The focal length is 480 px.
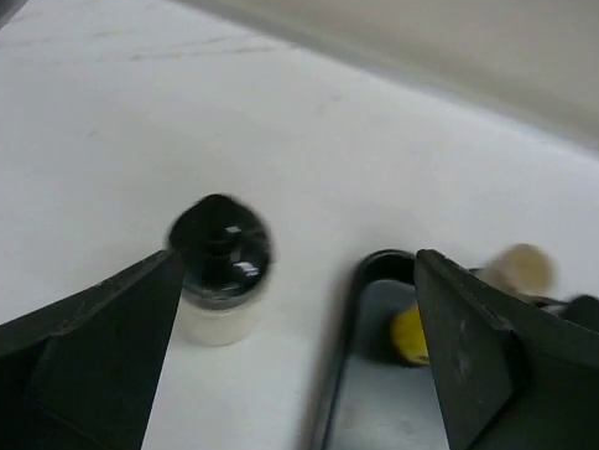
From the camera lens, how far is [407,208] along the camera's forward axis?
1.365ft

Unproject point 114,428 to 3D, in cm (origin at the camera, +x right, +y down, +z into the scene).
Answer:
(-3.9, 4.3, 10.4)

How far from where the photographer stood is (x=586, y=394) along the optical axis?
0.182ft

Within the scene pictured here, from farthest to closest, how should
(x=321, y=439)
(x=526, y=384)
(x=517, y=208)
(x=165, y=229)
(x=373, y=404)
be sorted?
(x=517, y=208), (x=165, y=229), (x=373, y=404), (x=321, y=439), (x=526, y=384)

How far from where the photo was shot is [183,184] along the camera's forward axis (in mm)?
390

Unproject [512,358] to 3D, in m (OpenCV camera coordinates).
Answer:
(0.034, 0.021, 0.076)

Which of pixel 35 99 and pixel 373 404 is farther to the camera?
pixel 35 99

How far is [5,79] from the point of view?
1.325ft

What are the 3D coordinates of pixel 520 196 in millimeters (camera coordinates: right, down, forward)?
(206, -27, 443)

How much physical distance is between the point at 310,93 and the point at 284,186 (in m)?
0.106

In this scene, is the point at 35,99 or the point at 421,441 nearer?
the point at 421,441

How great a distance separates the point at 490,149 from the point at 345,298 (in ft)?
0.746

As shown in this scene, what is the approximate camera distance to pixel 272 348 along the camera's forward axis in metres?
0.347

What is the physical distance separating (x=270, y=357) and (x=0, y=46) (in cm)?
35.2

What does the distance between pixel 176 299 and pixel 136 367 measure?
34mm

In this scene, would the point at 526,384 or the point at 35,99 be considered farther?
the point at 35,99

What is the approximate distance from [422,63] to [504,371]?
461 millimetres

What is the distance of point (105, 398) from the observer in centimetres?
10.0

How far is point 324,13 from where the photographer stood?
47.3 cm

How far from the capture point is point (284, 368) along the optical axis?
1.122 ft

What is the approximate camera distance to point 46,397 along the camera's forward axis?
7.9 cm

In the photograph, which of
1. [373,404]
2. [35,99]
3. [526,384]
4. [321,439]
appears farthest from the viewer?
[35,99]

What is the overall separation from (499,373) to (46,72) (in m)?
0.445
